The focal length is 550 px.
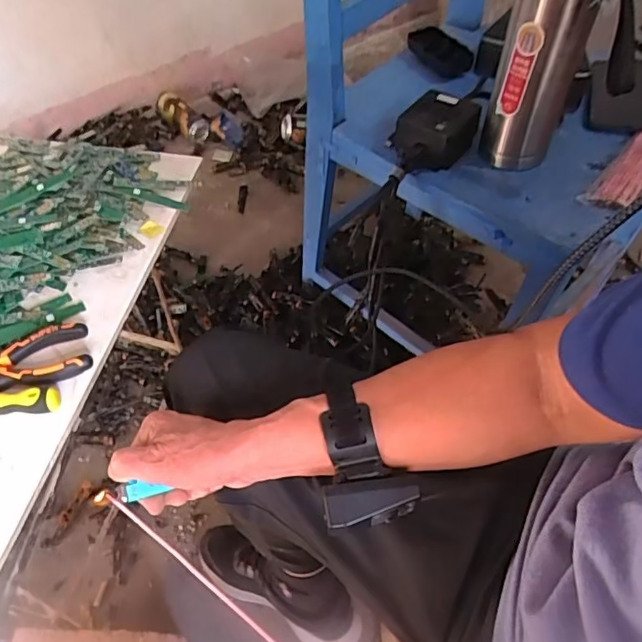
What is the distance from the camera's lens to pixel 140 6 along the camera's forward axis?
1155 millimetres

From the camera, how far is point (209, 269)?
113.9 centimetres

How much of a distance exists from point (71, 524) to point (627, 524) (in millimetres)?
784

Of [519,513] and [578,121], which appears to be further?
[578,121]

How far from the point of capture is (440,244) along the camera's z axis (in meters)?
1.11

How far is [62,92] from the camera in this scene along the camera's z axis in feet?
4.02

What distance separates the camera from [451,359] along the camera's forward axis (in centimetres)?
39.2

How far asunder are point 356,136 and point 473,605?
558 millimetres

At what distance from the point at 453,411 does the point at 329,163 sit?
1.624ft

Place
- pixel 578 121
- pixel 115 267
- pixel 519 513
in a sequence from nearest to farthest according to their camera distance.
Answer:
pixel 519 513 → pixel 115 267 → pixel 578 121

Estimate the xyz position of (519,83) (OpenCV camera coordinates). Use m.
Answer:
(0.192, -0.228, 0.602)

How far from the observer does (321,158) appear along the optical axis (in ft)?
2.58

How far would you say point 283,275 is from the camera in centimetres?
104.6

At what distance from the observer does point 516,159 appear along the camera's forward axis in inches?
26.08

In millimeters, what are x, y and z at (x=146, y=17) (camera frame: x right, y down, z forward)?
(-356, -595, 1174)

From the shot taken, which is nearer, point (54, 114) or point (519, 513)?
point (519, 513)

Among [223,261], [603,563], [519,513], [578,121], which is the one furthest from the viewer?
[223,261]

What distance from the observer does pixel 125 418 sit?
92.1cm

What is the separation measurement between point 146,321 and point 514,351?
77.7 centimetres

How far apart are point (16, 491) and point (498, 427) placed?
1.214 ft

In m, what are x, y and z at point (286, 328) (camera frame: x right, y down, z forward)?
(-0.061, 0.018, 0.932)

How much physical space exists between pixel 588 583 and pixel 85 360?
0.41 meters

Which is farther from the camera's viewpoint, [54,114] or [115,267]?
[54,114]
